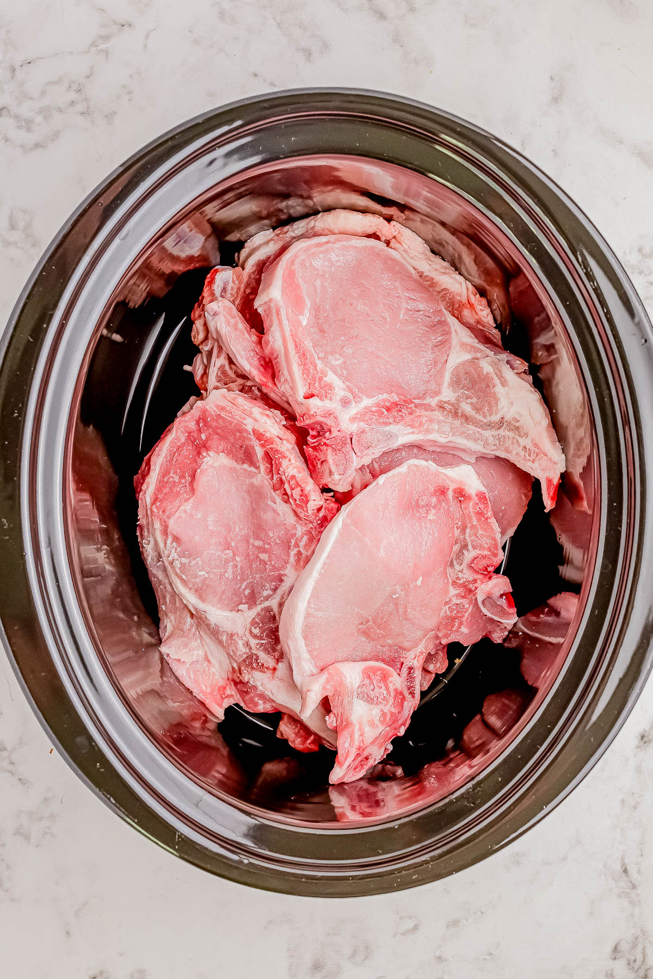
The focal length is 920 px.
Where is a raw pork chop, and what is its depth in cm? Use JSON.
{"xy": [230, 548], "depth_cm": 37.2}
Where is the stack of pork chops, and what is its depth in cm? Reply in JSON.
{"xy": [340, 484], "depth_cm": 36.9}
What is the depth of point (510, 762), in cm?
34.7
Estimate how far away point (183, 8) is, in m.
0.430
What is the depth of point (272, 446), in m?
0.368
